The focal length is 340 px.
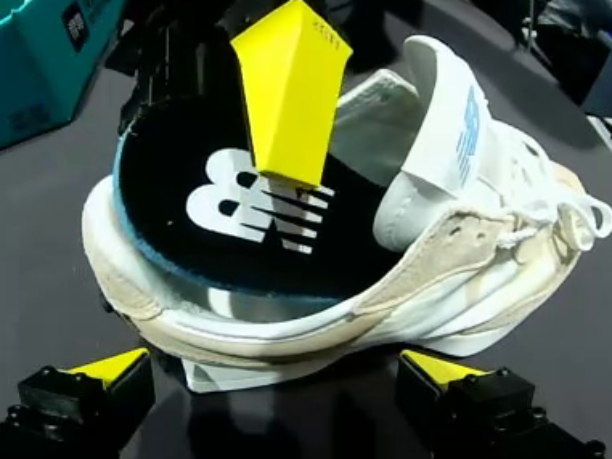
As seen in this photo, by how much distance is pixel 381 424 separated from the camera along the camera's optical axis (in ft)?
0.521

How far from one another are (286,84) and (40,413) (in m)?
0.095

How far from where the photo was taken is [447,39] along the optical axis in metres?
0.366

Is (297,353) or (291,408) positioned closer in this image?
(297,353)

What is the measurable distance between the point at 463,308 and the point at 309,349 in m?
0.069

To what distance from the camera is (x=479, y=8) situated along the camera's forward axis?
449 mm

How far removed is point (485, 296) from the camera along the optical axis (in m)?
0.134

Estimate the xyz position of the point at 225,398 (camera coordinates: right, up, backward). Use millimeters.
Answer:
(-43, -92, -165)

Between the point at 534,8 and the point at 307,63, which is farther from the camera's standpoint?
the point at 534,8

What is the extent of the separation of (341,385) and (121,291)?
128 millimetres

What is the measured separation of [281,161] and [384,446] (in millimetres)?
160

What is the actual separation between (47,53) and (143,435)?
33.5cm

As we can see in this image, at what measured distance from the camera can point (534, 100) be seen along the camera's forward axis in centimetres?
31.0

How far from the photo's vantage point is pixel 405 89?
11.7 centimetres

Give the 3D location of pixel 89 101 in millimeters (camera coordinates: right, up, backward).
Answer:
(-235, 141, -298)

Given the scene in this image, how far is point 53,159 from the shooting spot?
0.255m

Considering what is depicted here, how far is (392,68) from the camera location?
32.0cm

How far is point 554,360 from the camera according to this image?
0.171m

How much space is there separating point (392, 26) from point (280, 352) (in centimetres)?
42.4

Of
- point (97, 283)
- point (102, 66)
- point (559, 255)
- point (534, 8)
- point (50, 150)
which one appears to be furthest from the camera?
point (534, 8)

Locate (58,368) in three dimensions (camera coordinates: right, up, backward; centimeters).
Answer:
(-16.0, -9.0, -16.4)

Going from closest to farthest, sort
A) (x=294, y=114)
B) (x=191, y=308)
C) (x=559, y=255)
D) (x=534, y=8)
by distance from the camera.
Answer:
(x=294, y=114)
(x=191, y=308)
(x=559, y=255)
(x=534, y=8)

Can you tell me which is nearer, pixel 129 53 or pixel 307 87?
pixel 307 87
